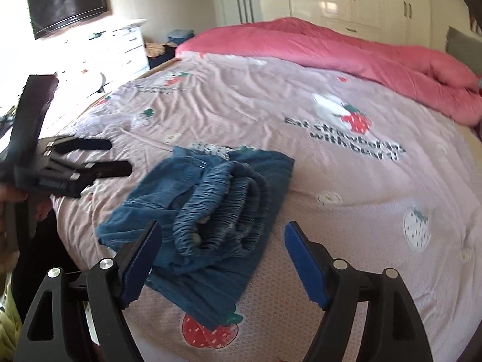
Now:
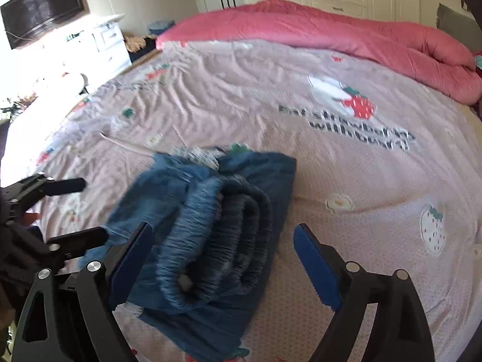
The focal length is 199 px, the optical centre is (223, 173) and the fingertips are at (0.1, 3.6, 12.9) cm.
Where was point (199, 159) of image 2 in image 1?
[212, 152]
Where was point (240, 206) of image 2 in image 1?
[245, 185]
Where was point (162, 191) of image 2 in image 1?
[179, 174]
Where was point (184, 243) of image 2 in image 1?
[199, 206]
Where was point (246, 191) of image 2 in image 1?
[250, 175]
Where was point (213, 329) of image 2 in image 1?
[212, 290]
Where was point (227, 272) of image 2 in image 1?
[232, 232]
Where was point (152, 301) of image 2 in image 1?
[165, 258]
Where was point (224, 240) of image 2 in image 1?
[230, 208]
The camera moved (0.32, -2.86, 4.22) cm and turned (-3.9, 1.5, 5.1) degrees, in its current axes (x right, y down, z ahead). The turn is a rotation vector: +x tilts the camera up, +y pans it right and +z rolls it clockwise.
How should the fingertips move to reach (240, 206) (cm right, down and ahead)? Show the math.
Same point in image 1: (245, 185)
Lens distortion: small
Without the rotation = (245, 185) rotated by (3.9, -1.5, -5.1) degrees = (240, 170)
Parallax in y = 170 - 206 = -36 px
Pixels from centre = 170 - 173 = -3 px
Depth = (focal length * move down - pixels from centre * move ahead) / parallax = (199 * (-2.86) - (-3) * 4.22) / (-36) = (-569.14 - (-12.66)) / (-36) = -556.48 / (-36) = 15.5 cm
Right of the camera = (x - centre x) * depth / focal length = (240 - 223) * 15.5 / 199 = 1.3 cm
Down from the camera = (y - centre y) * depth / focal length = (206 - 173) * 15.5 / 199 = 2.6 cm
Offset = (right, down, depth) - fingertips = (1.3, 2.6, 15.5) - (0.1, 3.6, 12.9) = (1.2, -1.0, 2.6) cm
Between the fingers? no
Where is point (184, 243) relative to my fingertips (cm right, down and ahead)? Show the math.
Same point in image 1: (199, 206)
Lens distortion: too large to triangulate
Estimated depth: about 12.8 cm
Right of the camera: about -2.6 cm
Down from the camera: about 4.8 cm
Offset = (right, down, depth) - fingertips = (-2.6, 4.8, 12.8) - (0.1, 3.6, 12.9) = (-2.7, 1.2, -0.1) cm
Between the fingers? maybe
